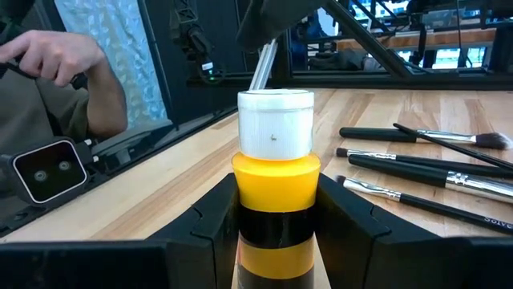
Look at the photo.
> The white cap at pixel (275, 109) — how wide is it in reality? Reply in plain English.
Around 2.5 cm, I'd say.
